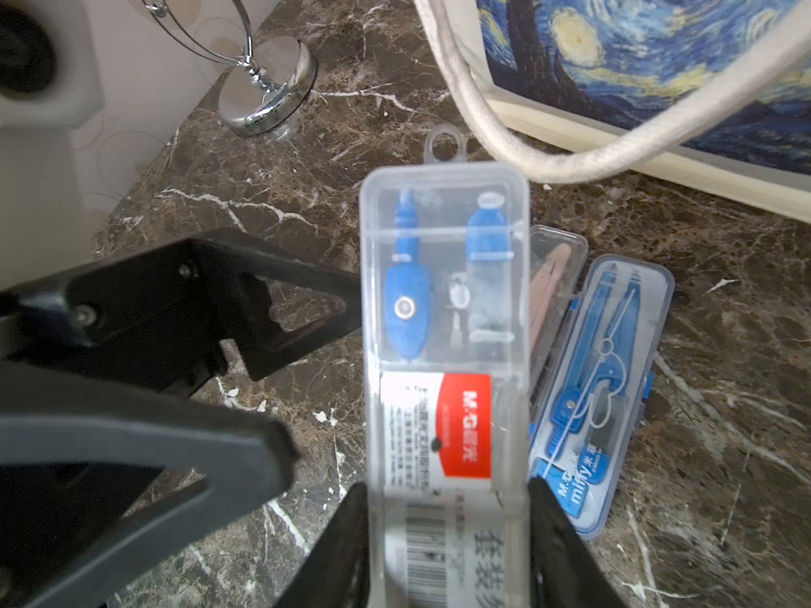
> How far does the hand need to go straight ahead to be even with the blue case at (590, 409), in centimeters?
Approx. 9.1 centimeters.
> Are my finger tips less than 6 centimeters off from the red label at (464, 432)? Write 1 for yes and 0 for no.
1
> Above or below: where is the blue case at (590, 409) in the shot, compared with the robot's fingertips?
Above.
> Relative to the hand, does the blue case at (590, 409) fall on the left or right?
Right.
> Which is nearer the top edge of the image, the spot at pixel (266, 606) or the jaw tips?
The jaw tips.
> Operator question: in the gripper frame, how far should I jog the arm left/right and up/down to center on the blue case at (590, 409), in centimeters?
Right: 8.2 centimeters / down: 5.3 centimeters.
